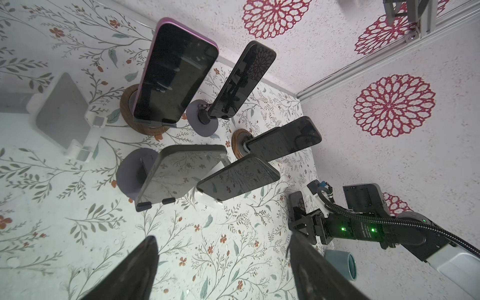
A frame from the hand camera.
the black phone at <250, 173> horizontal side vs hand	Right
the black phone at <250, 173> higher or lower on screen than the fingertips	Higher
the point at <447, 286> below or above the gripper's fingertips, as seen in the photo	Below
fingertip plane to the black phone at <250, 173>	0.16 meters
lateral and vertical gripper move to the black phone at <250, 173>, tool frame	Right 0.04 meters; down 0.06 meters
